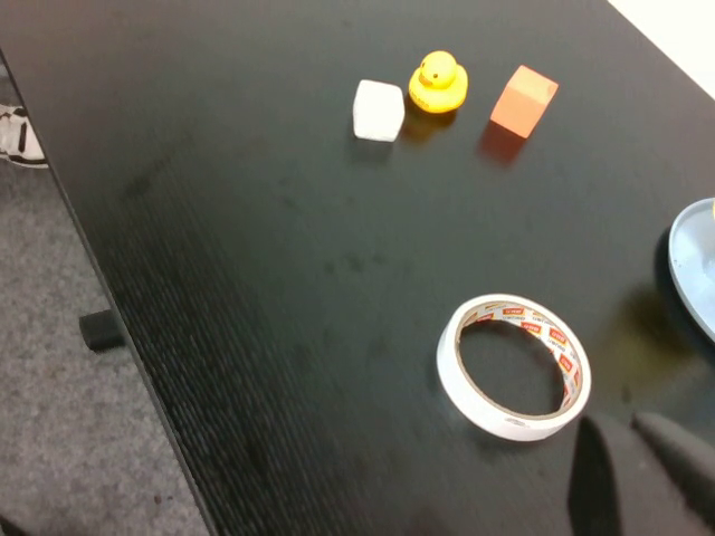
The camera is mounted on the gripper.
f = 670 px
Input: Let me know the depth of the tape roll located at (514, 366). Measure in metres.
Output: 0.406 m
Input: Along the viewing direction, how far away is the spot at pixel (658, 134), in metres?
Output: 0.578 m
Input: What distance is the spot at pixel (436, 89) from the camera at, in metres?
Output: 0.507 m
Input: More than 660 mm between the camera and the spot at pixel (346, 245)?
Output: nope
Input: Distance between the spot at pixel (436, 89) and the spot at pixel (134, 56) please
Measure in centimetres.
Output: 21.9 cm
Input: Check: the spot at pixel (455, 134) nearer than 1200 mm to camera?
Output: yep
